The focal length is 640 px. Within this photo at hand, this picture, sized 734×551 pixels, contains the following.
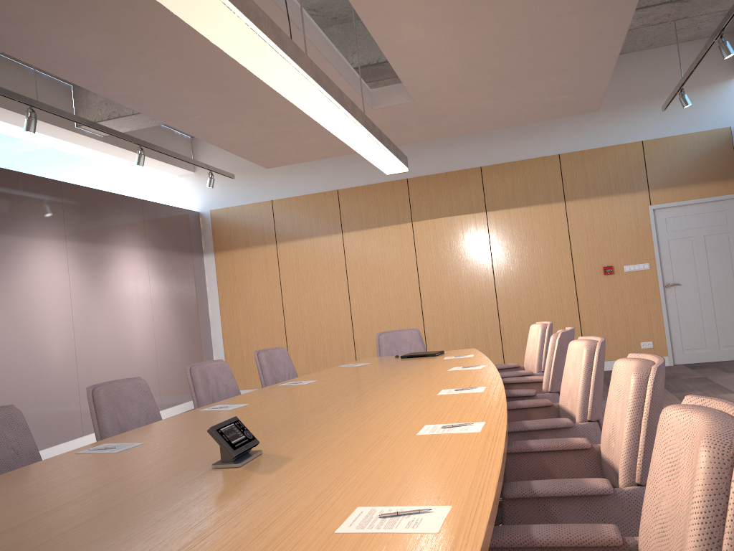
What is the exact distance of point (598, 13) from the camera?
4.48 metres

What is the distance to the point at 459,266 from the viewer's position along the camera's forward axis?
362 inches

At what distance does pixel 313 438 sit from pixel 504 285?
6931 mm

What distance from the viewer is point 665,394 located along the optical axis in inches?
255

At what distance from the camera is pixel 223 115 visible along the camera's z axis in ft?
18.9

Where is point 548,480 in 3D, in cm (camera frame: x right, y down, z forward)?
(57, 64, 200)

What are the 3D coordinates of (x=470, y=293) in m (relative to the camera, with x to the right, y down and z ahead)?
(1.49, 0.25, 9.15)

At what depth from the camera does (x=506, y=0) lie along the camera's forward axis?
13.5ft

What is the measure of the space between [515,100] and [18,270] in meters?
5.33

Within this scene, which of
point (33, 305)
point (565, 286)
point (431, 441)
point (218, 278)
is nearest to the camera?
point (431, 441)

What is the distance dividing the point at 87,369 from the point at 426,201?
5043 millimetres

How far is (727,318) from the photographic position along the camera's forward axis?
8340mm

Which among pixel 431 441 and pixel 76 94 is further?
pixel 76 94

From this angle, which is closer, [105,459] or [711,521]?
[711,521]

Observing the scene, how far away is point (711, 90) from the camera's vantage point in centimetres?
840

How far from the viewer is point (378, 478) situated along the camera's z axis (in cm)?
178

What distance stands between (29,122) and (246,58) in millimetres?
3219

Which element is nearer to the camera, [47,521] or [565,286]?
[47,521]

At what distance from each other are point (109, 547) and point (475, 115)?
5985 mm

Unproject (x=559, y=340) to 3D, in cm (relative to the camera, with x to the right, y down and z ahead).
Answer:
(116, 39, 382)

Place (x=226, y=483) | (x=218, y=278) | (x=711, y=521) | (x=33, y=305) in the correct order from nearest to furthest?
(x=711, y=521)
(x=226, y=483)
(x=33, y=305)
(x=218, y=278)

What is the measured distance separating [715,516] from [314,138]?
6.24 metres

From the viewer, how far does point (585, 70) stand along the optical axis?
5.65 m
